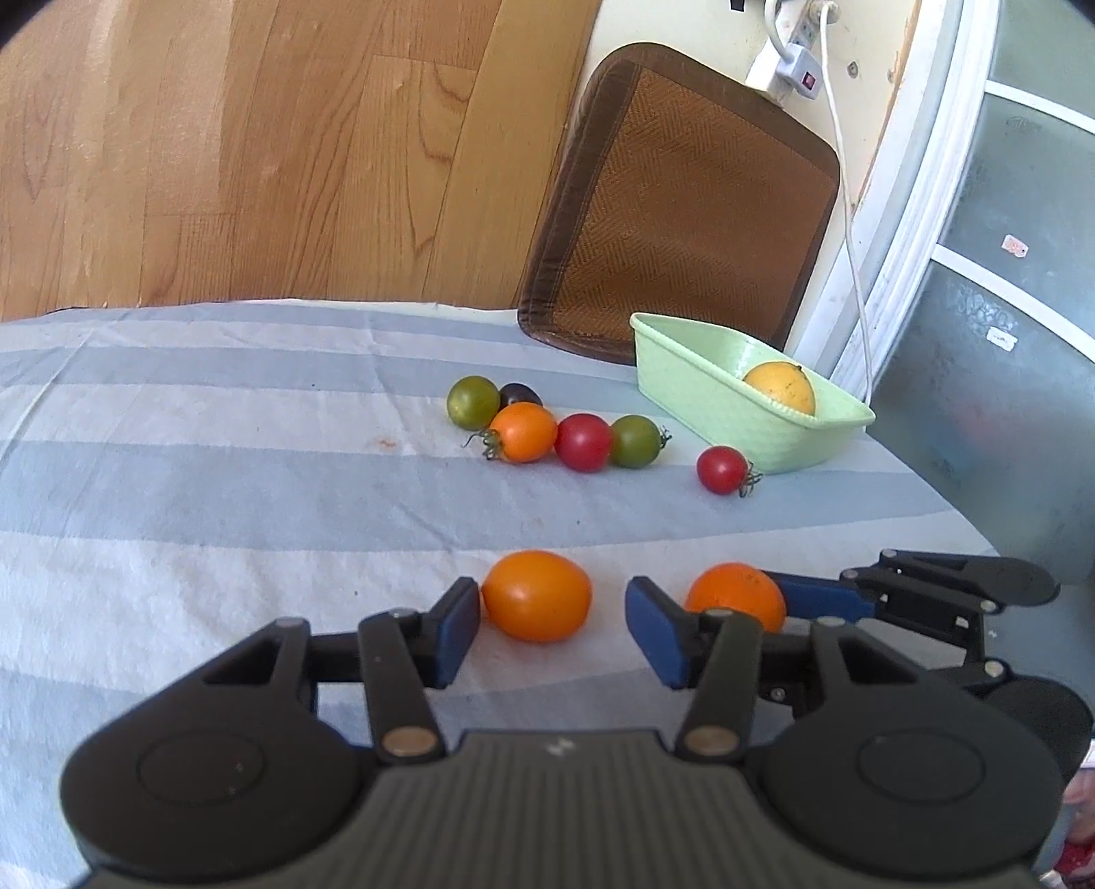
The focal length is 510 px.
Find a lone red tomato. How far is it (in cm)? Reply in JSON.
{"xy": [723, 469], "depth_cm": 27.0}
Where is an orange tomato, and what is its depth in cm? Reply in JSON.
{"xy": [536, 595], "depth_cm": 14.8}
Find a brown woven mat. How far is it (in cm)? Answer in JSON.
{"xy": [678, 206], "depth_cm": 45.8}
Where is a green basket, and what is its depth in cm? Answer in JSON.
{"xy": [705, 404], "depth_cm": 33.3}
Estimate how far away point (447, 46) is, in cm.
29.9
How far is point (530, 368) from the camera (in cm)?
37.1
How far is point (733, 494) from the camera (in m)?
0.291
